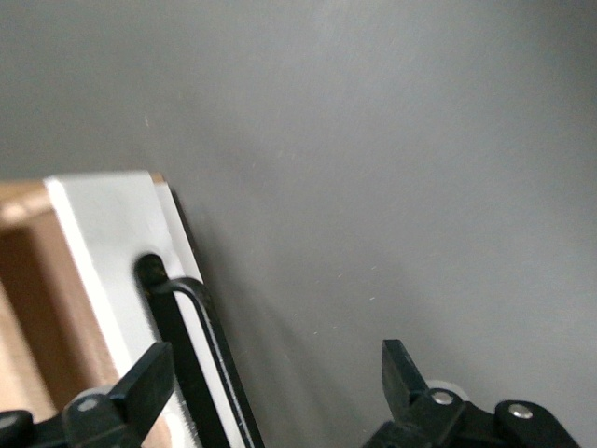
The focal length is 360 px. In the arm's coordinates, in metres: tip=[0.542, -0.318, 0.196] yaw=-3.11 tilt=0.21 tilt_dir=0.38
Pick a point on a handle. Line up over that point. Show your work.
Handle: at (192, 360)
Going straight down, the gripper lands at: (330, 258)
Offset right in the image ≈ -0.066 m
Offset up in the image ≈ -0.026 m
Image right, in the arm's axes = (cos(yaw), sin(yaw)) = (cos(-3.11), sin(-3.11)) = (-1.000, -0.032)
Image up, in the arm's axes = (-sin(yaw), cos(yaw)) = (0.032, -1.000)
Move = offset right × image right + offset up × image up = -0.066 × (-1.000, -0.032) + (-0.026) × (0.032, -1.000) = (0.065, 0.028) m
New position = tip + move = (0.542, -0.318) + (0.065, 0.028) = (0.607, -0.290) m
Length of the move = √(0.065² + 0.028²) = 0.071 m
Lined up already (within 0.02 m)? 0.071 ≥ 0.02, so no
